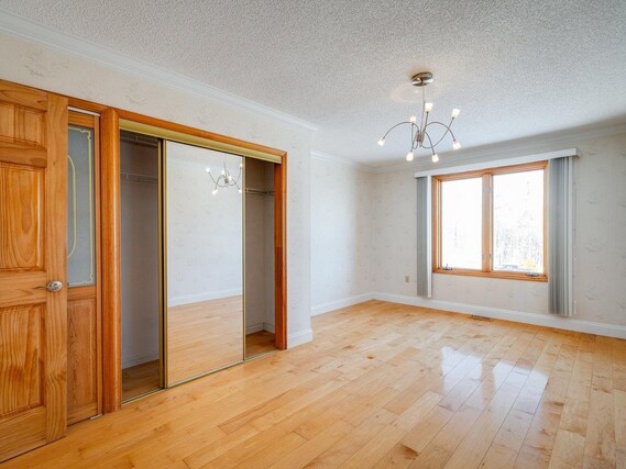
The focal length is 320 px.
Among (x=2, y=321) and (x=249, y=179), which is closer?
(x=2, y=321)

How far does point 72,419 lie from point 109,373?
329mm

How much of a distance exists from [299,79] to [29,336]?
267cm

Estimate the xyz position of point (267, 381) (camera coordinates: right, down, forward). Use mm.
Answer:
(-408, 1318, 2815)

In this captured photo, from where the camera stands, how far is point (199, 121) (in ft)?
9.18

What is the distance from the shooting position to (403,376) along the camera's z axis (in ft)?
9.76

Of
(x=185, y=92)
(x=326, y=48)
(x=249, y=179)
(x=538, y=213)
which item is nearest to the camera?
(x=326, y=48)

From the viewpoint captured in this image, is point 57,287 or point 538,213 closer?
point 57,287

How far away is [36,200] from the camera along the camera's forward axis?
1870 millimetres

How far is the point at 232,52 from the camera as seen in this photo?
90.3 inches

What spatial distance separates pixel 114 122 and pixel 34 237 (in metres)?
0.96

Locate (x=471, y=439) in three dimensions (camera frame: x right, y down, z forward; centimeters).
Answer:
(101, 131, 208)

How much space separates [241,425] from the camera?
216 cm

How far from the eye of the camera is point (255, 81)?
9.03 feet

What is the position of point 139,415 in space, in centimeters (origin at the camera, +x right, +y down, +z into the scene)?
(-125, 131, 222)

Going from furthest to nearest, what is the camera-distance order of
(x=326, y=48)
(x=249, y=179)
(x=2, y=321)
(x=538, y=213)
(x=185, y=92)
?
(x=538, y=213) → (x=249, y=179) → (x=185, y=92) → (x=326, y=48) → (x=2, y=321)

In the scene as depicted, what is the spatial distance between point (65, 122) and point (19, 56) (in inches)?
18.0

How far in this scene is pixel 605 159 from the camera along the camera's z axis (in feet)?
13.8

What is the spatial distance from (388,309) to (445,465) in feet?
12.3

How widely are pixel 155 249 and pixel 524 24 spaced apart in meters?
3.38

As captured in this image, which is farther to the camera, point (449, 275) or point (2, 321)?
point (449, 275)

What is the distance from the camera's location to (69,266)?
2097 millimetres

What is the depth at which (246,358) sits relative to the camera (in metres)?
3.30
